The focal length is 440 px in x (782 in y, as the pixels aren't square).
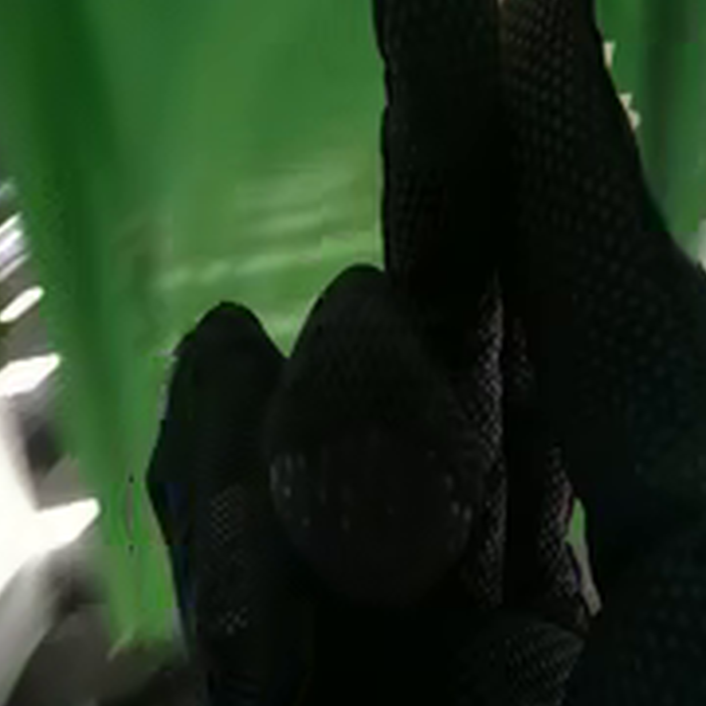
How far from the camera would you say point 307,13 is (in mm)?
1047

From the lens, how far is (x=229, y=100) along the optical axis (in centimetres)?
108.6

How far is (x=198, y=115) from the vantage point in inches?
42.72

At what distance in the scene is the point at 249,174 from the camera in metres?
1.128

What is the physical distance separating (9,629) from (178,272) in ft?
8.759

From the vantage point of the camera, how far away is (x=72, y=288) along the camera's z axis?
1.109m

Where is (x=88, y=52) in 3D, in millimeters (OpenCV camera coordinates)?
(-594, -381, 1044)

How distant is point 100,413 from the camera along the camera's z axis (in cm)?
116.4

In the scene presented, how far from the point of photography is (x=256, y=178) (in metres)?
1.132

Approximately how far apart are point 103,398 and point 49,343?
13.7 cm

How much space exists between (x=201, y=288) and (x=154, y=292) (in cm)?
11.1

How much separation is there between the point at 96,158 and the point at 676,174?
1538 millimetres

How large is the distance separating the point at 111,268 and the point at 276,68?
483mm

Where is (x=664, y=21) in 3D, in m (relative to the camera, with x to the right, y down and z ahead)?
(0.854, -0.512, 1.140)

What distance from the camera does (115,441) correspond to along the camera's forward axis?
3.881 ft

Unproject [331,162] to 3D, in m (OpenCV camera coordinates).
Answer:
(-0.053, -0.273, 1.138)

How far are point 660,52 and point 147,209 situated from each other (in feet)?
4.517

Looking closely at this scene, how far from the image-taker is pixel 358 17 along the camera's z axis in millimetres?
1042
